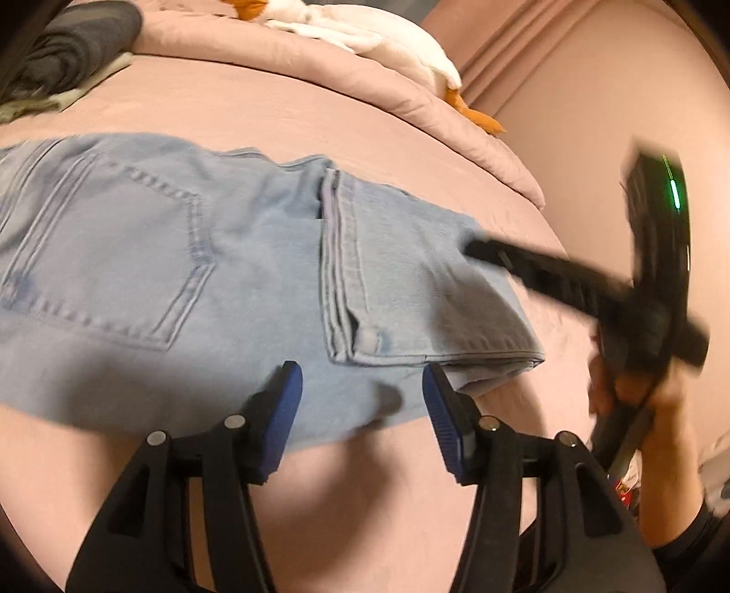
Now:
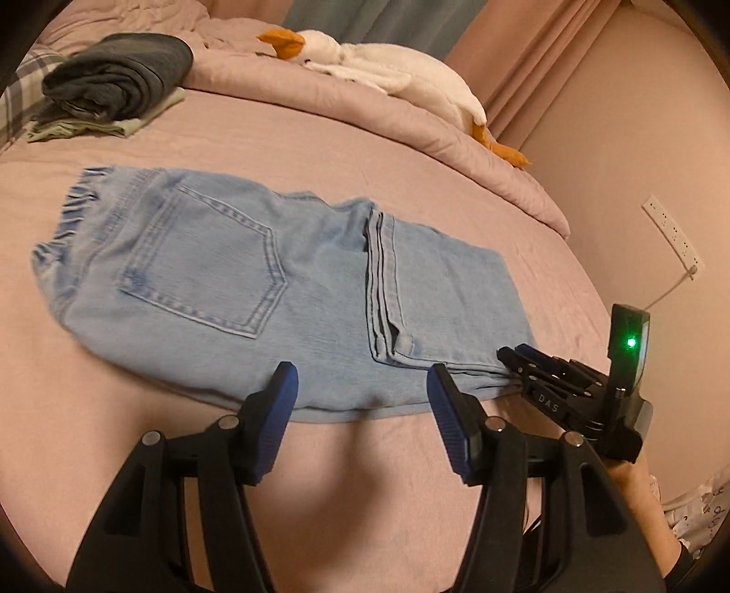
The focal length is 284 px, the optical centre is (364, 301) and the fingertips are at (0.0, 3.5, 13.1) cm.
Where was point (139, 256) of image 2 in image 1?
[26, 252]
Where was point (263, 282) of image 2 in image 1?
[183, 266]
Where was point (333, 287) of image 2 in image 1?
[278, 267]
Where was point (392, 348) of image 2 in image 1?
[352, 345]
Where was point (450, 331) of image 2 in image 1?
[427, 315]
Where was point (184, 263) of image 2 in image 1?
[80, 254]
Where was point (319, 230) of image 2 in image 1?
[260, 193]
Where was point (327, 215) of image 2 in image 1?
[271, 174]
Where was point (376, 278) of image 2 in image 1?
[332, 251]
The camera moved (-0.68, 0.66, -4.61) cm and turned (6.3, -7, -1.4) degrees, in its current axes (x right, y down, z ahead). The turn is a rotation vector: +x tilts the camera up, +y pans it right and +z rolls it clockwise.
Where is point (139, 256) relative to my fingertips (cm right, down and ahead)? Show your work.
Match in image 1: (26, 252)
Lens distortion: too large to triangulate
Estimated depth ≈ 10.3 cm
Right of the camera ≈ -10.9 cm
Down from the camera ≈ -2.2 cm
Offset = (right, down, depth) - fingertips = (-10.9, -2.2, 10.3) - (0.0, 3.5, 13.1) = (-10.9, -5.7, -2.8) cm
Would closing now pinch that exact spot? no
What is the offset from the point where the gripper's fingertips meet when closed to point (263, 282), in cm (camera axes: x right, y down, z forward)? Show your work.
Match in image 1: (183, 266)
Lens distortion: too large to triangulate
Estimated depth ≈ 16.6 cm
Right of the camera ≈ -6.2 cm
Down from the camera ≈ -1.2 cm
Offset = (right, down, depth) - fingertips = (-6.2, -1.2, 16.6) - (0.0, 3.5, 13.1) = (-6.2, -4.7, 3.5) cm
Would closing now pinch that exact spot? no
